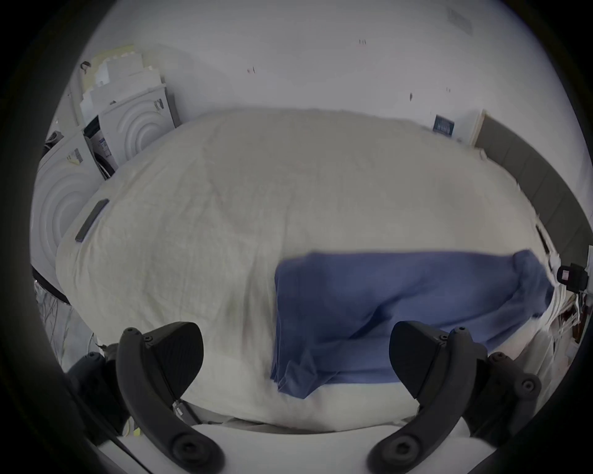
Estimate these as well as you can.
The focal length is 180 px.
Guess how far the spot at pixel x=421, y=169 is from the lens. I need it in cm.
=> 37.1 centimetres.
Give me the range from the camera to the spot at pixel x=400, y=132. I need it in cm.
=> 58.4 centimetres.
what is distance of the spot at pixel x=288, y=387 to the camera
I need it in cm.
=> 12.2 centimetres.
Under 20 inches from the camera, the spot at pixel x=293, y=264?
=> Yep.
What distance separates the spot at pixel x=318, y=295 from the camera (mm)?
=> 184 millimetres.
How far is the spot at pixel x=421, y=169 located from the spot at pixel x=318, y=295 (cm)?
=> 44.0 centimetres.
